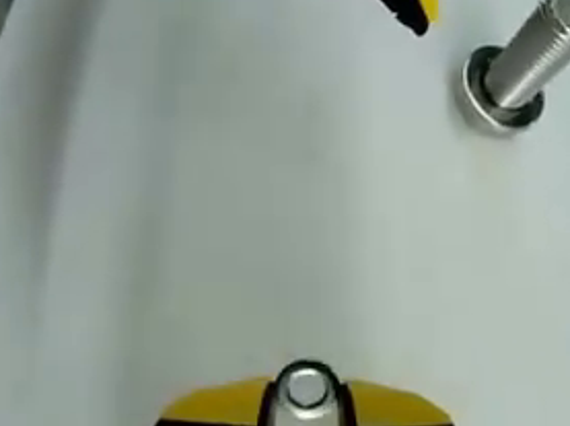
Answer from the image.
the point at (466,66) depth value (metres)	0.148
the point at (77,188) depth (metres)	0.158
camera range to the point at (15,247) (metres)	0.154
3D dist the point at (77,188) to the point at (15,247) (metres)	0.038
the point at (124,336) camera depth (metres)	0.146
